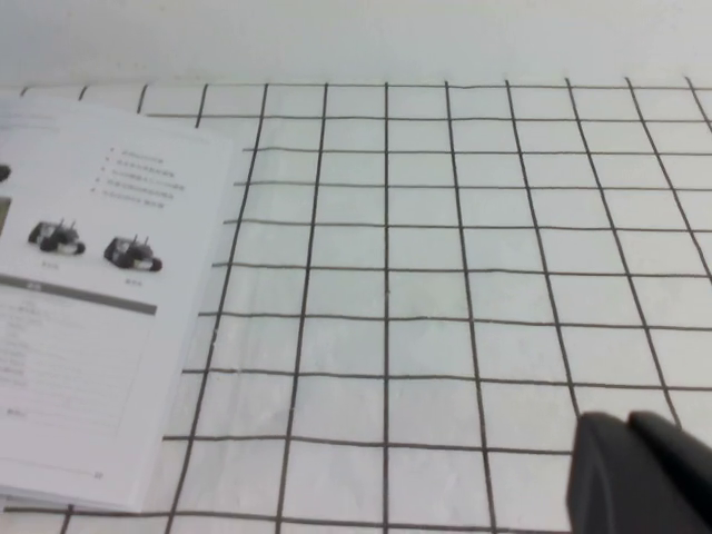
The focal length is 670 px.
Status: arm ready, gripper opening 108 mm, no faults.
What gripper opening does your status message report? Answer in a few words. 108 mm
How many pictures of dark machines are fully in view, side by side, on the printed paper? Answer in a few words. Two pictures.
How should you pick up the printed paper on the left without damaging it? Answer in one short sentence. Slide it gently to lift an edge, then pinch that edge lightly so it doesn't crease or tear.
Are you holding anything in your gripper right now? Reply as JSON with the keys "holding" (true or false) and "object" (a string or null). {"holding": false, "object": null}
Which is the closer of the two, the page seen at (x=90, y=289) or pixel (x=94, y=122)? The page seen at (x=90, y=289)
